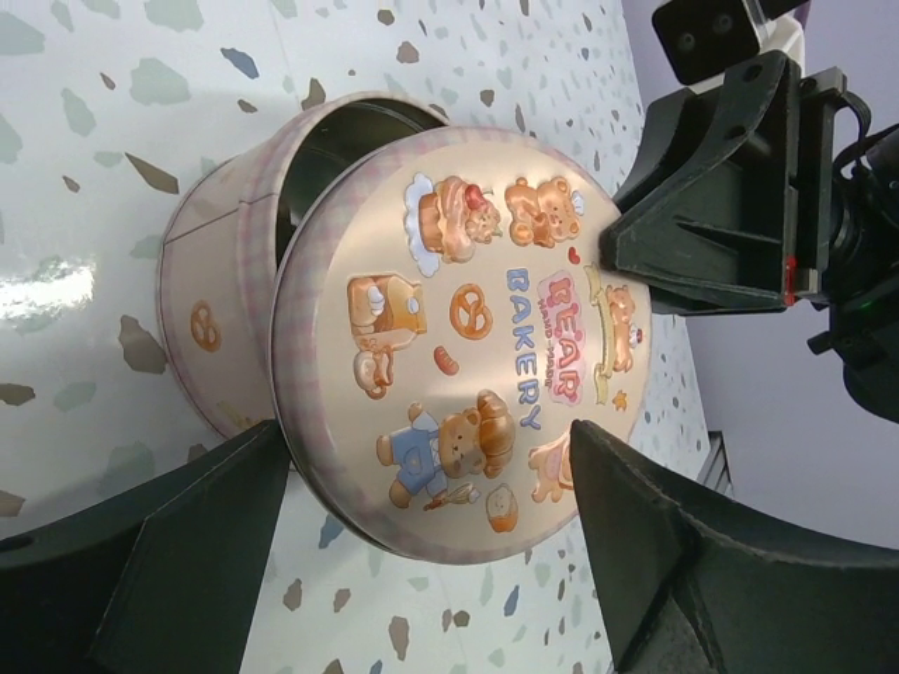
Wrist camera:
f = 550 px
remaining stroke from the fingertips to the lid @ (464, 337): 2.1 cm
